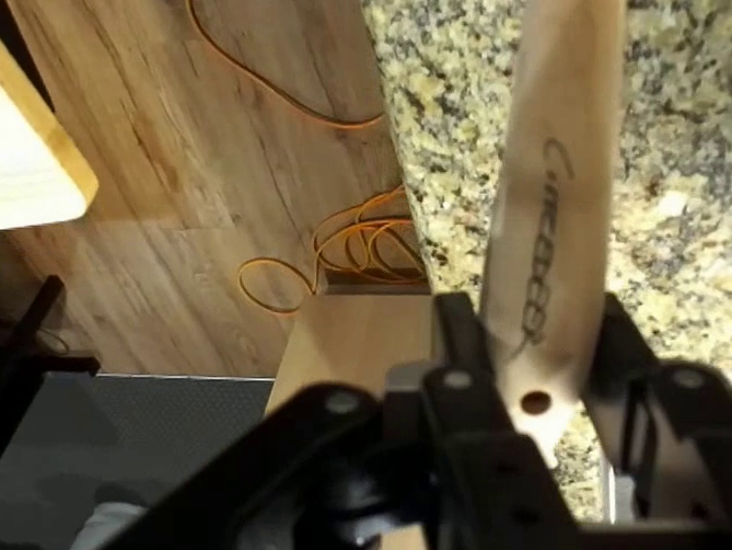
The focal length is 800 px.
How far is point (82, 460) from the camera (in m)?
2.88
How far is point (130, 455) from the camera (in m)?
2.77
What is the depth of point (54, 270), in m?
2.07
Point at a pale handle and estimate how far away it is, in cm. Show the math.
Position in the image: (562, 140)
Endpoints: (502, 160), (613, 174)
Apparent size = √((613 - 502)² + (174 - 160)²) = 112 px
Actual size ≈ 2.0 cm
Distance = focal length · actual size / apparent size = 800 · 2.0 / 112 = 14.3 cm
